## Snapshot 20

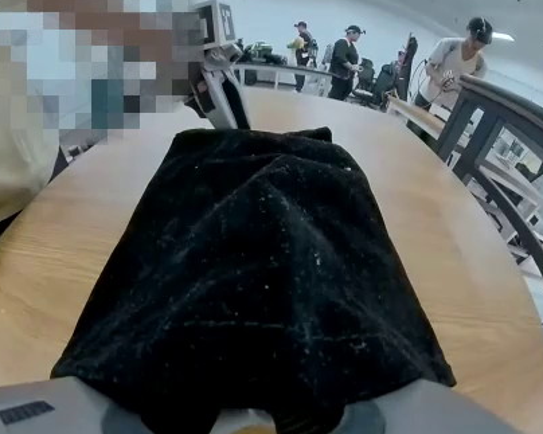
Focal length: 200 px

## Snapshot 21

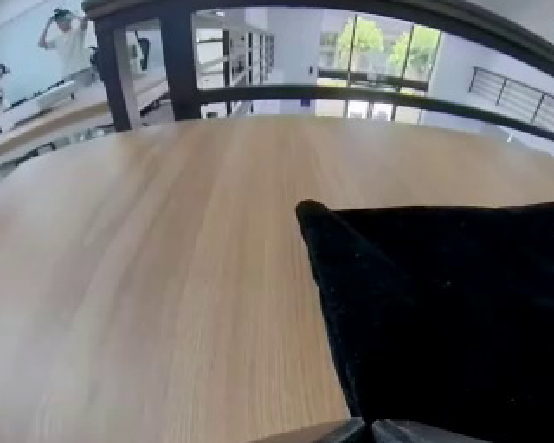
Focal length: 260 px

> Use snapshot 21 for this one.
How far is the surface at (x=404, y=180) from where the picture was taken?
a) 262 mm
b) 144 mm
a
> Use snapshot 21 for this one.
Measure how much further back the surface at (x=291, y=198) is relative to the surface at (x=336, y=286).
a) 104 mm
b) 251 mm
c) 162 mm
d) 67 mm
a
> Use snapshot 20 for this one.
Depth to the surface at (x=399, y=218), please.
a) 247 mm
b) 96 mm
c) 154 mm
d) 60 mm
a
